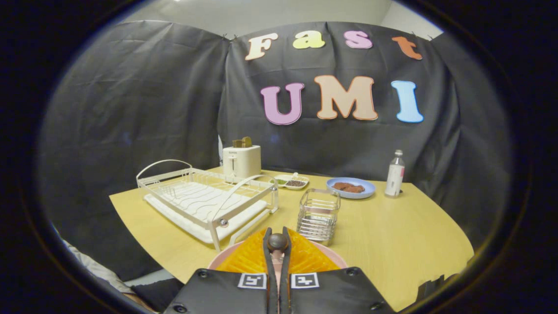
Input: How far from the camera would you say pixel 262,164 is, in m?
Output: 1.107
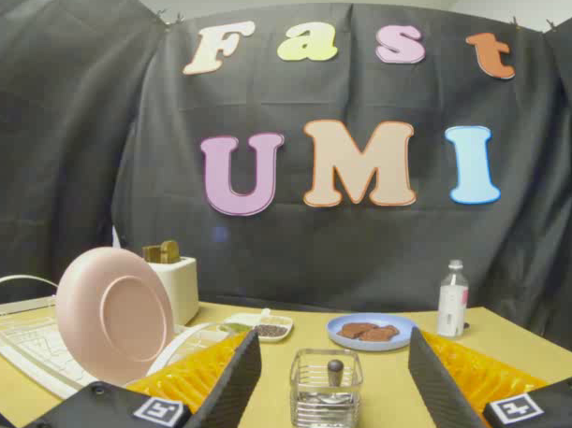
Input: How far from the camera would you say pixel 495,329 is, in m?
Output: 0.521
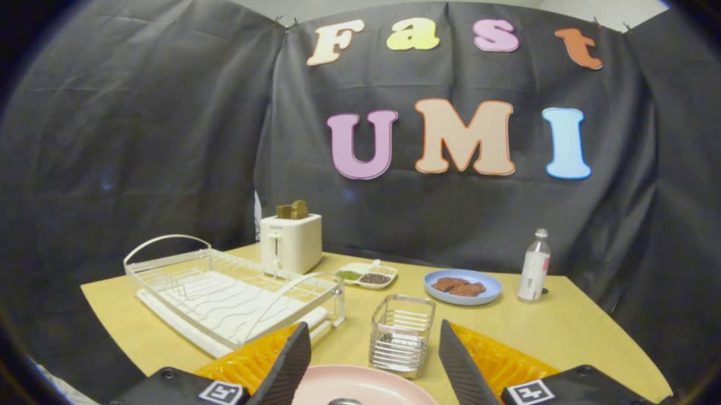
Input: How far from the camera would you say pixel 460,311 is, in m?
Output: 0.479
